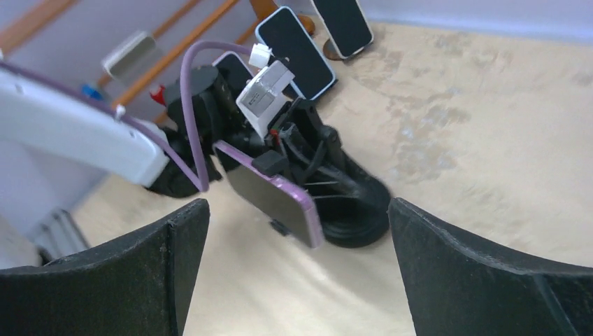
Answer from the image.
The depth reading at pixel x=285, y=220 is 11.5 in.
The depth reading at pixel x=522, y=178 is 14.5 in.
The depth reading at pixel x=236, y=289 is 16.6 in.
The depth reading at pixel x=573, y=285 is 1.9 in.
